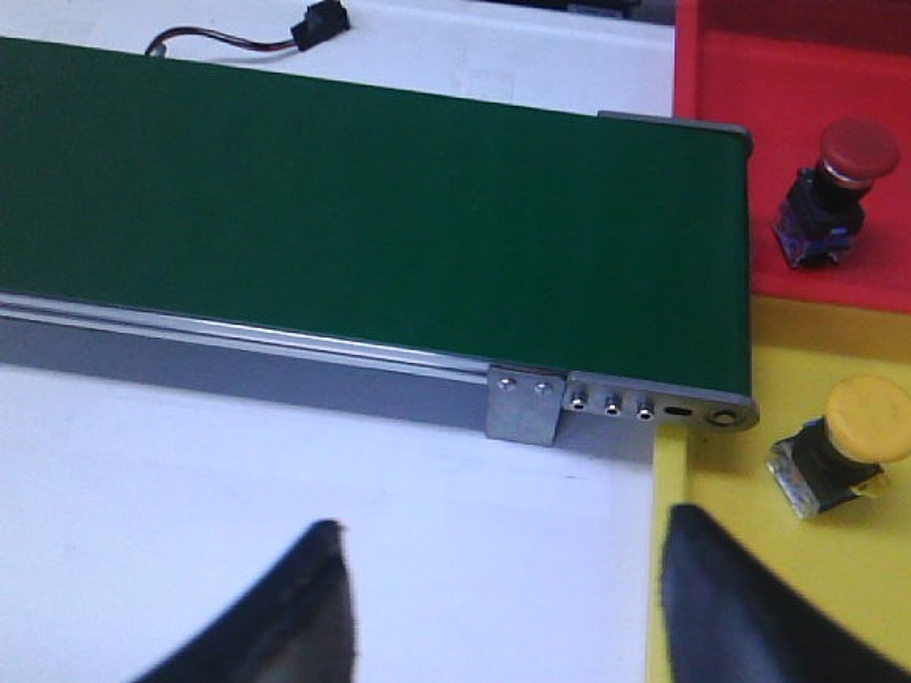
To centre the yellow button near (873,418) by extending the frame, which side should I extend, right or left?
right
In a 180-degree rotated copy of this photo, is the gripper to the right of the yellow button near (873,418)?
yes
